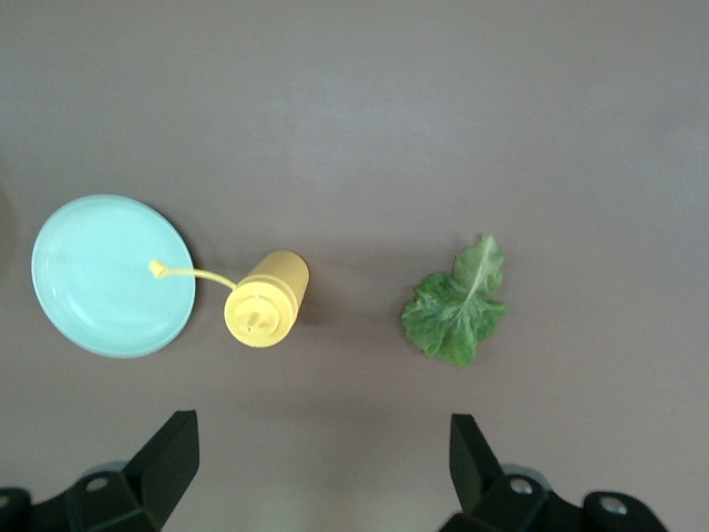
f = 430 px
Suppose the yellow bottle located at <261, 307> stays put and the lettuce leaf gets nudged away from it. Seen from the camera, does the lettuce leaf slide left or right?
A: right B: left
A: right
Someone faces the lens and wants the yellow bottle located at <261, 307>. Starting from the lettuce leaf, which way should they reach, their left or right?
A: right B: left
A: right
